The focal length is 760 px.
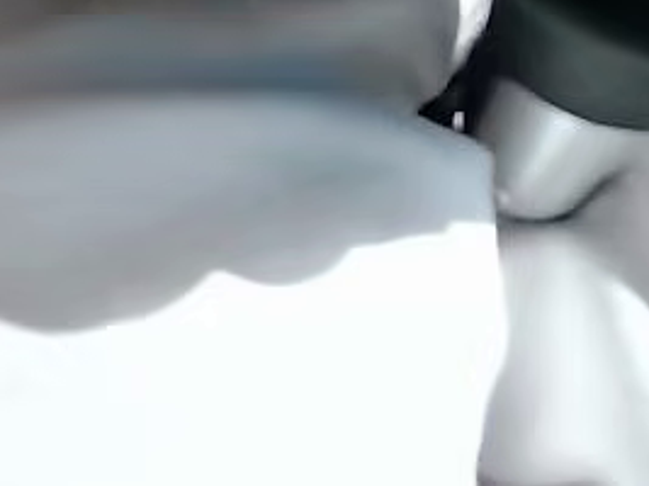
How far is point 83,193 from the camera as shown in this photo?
0.098 m

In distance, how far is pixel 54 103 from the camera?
0.101 metres

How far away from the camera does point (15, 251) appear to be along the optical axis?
9.6cm

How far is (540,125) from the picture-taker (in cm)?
9.9

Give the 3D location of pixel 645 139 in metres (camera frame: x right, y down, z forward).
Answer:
(0.036, -0.013, 0.098)

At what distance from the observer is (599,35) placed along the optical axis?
85 mm

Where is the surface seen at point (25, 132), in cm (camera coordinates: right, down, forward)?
(-4.1, -1.5, 9.8)

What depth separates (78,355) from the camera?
95mm

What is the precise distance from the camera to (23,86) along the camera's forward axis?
10.5 cm

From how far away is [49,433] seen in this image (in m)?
0.088

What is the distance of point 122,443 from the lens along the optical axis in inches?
3.59
